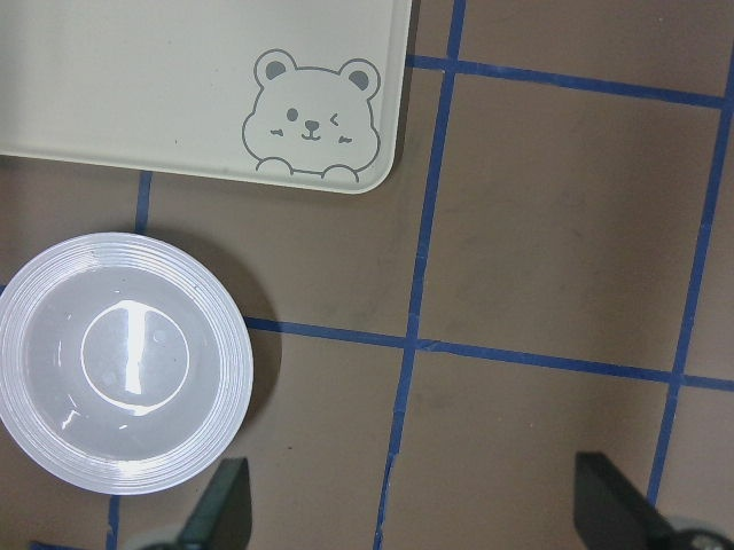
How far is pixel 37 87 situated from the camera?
1.448 feet

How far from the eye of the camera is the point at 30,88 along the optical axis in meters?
0.441

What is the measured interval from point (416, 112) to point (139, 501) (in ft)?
1.393

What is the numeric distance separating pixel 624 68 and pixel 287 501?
18.77 inches

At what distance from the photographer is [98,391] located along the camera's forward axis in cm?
46.3

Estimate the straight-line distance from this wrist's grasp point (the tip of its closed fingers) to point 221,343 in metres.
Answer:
0.309

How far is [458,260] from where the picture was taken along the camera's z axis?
0.460 meters

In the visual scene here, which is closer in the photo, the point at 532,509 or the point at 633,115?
the point at 633,115

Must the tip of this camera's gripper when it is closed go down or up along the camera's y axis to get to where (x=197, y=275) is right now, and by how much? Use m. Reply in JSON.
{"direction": "up", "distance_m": 0.059}

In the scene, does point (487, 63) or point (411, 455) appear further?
point (411, 455)

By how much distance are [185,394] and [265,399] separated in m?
0.069

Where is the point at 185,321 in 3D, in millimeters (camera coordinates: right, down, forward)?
(-156, 38, 453)

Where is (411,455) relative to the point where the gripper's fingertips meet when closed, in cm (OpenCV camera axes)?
(2.6, 10.3, 31.9)

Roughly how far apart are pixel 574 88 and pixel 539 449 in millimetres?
316

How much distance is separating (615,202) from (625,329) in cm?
11.2

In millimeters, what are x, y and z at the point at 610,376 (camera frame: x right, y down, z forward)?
(215, 89, 472)

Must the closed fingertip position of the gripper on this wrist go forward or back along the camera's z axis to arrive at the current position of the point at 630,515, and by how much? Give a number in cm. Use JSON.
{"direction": "back", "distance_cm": 4.5}

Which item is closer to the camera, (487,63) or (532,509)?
(487,63)

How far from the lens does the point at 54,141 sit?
1.465 feet

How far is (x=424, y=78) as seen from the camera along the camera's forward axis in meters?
0.442

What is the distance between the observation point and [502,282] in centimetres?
46.3

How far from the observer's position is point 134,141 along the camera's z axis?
0.447 m

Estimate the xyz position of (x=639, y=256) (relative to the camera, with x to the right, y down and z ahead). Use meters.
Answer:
(0.234, -0.018, 0.460)

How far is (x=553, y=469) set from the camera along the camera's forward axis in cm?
48.2

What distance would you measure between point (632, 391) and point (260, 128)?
0.397 meters
